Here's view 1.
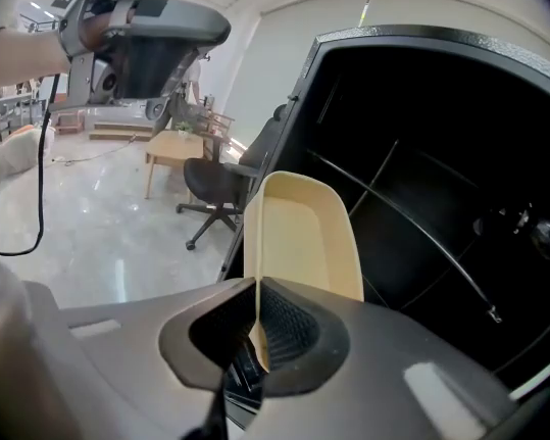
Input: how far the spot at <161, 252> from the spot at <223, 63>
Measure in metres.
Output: 2.780
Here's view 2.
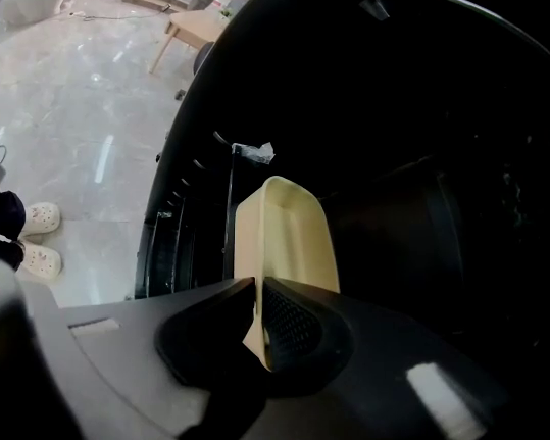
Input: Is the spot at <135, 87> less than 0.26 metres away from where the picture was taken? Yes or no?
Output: No
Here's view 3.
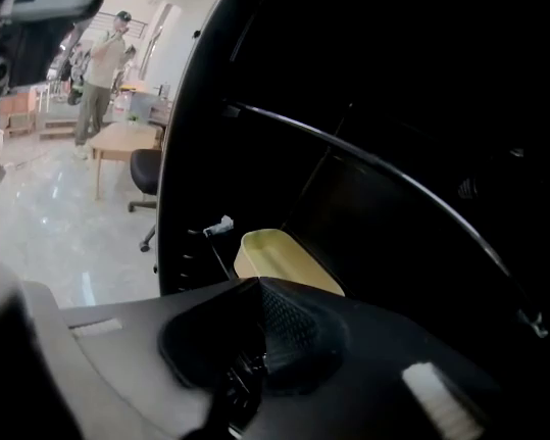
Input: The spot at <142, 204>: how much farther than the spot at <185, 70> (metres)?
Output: 0.805
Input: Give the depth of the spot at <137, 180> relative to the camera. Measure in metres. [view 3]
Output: 0.560
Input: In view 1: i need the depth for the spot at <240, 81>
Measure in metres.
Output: 1.674
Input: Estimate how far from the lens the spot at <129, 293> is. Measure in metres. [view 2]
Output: 0.458
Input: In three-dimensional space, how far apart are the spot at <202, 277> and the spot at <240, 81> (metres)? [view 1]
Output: 2.478
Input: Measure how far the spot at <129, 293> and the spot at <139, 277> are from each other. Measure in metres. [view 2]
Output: 0.104
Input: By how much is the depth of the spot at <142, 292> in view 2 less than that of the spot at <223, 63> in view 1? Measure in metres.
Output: 1.171
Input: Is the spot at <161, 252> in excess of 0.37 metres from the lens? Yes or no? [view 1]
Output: Yes
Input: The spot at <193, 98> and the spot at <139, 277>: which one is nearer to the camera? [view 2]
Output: spot at <193, 98>
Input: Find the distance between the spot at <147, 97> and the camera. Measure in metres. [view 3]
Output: 1.251
